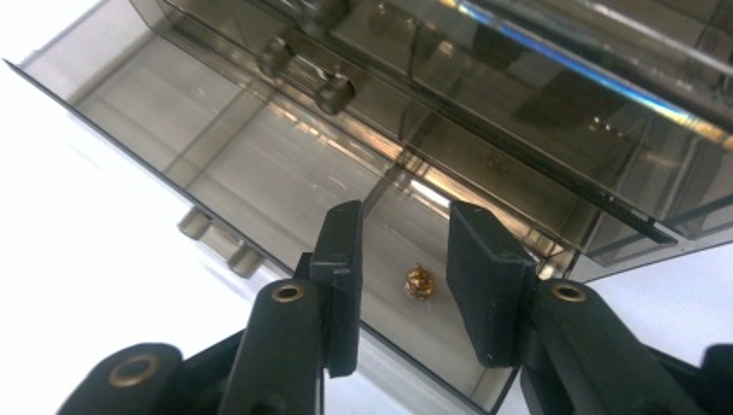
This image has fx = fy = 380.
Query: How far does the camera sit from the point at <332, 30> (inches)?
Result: 3.8 in
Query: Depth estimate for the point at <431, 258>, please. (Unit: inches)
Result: 6.1 in
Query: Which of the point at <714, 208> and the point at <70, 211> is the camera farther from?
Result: the point at <70, 211>
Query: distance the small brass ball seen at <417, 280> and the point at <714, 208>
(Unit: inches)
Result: 3.7 in
